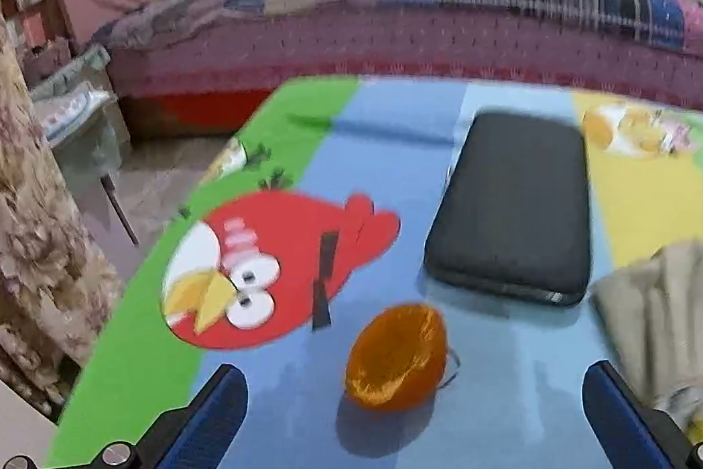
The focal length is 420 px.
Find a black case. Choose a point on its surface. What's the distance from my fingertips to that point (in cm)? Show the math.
Where the fingertips would meet: pixel (411, 360), depth ≈ 13.1 cm
Black case: pixel (511, 229), depth ≈ 20.2 cm
Ahead = object depth − fingertip depth = 20.2 − 13.1 = 7.1 cm
Right of the fingertips ≈ 4.9 cm
Down from the fingertips ≈ -4.6 cm
Straight-line distance = √(ahead² + right² + down²) = √(7.1² + 4.9² + (-4.6)²) = 9.8 cm
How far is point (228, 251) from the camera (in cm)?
21.9
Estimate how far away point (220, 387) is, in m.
0.093
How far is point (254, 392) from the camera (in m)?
0.159
